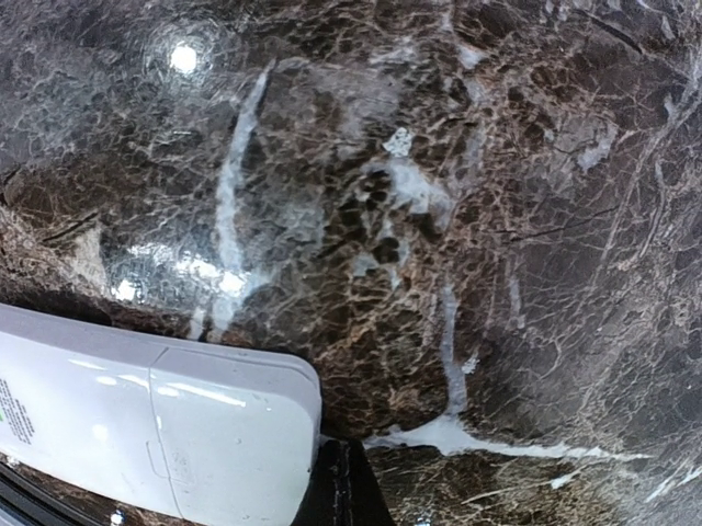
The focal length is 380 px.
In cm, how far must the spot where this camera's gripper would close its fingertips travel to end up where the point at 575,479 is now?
8.8

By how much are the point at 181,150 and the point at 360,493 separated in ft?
0.265

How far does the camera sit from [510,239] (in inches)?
3.07

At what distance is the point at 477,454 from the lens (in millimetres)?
96

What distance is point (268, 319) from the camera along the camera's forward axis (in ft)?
0.274

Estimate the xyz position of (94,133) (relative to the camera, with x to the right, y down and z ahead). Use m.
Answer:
(-0.058, -0.031, 0.071)

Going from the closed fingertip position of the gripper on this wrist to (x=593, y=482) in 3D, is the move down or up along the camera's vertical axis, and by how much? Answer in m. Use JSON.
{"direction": "down", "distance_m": 0.031}

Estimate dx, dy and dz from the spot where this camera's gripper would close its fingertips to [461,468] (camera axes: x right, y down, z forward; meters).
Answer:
(0.036, 0.009, 0.003)

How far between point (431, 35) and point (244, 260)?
0.062 meters

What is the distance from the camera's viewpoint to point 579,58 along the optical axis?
6.6 cm

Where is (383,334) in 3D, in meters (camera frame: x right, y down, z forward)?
(0.010, 0.016, 0.084)

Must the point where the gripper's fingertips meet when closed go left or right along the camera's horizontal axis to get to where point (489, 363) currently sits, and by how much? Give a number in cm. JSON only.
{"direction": "right", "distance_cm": 3.7}

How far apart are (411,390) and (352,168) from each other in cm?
5.5

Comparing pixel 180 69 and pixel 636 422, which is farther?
pixel 636 422

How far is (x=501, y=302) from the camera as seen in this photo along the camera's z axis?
0.270 feet

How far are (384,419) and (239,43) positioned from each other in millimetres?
95

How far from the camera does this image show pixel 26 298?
83mm

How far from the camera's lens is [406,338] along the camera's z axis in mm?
85

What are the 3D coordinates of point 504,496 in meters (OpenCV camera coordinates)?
(0.055, 0.079, 0.102)

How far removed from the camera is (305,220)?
77mm

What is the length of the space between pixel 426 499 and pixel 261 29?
0.135 metres

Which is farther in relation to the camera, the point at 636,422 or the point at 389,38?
the point at 636,422

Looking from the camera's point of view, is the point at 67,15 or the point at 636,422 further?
the point at 636,422

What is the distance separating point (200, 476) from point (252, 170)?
0.072m

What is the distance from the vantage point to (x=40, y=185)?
0.244ft
